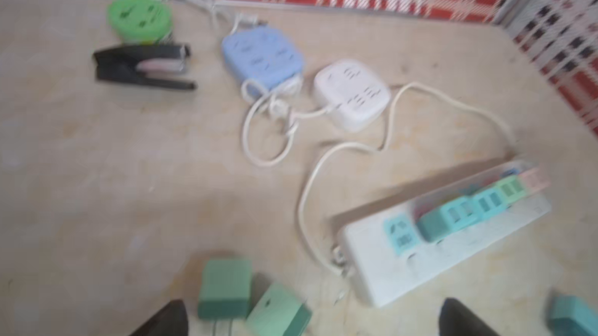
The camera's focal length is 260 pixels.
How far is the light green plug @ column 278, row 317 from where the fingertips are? 144 mm.
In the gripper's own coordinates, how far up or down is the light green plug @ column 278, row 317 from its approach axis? Down 115 mm.
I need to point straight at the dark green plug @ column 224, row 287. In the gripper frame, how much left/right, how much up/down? Left 73 mm; down 95 mm.
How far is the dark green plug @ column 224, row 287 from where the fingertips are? 153 mm.
